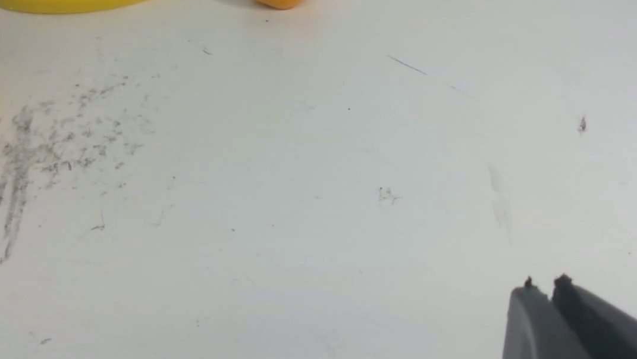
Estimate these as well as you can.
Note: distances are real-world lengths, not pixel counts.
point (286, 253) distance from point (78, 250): 11 centimeters
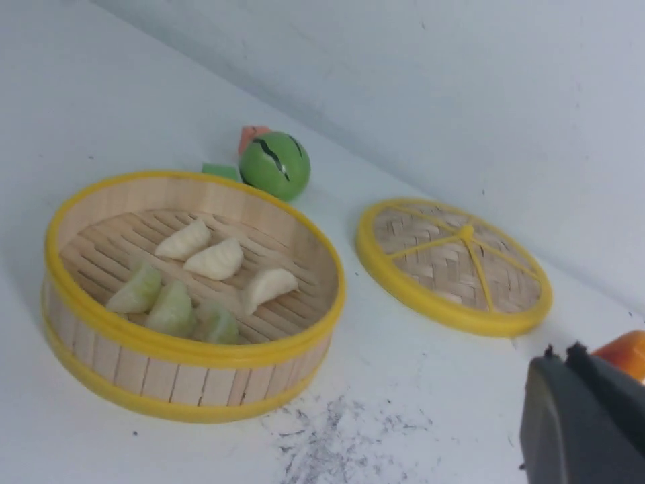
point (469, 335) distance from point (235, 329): 24 centimeters
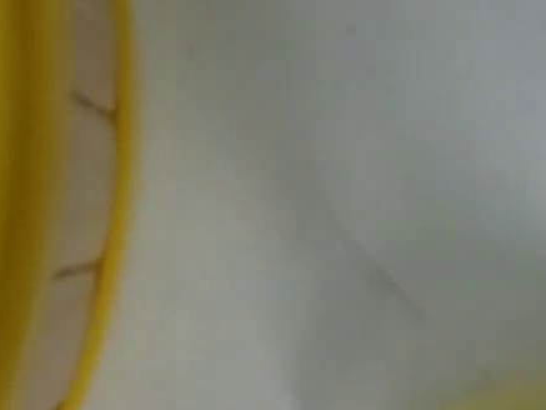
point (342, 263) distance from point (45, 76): 7 centimeters
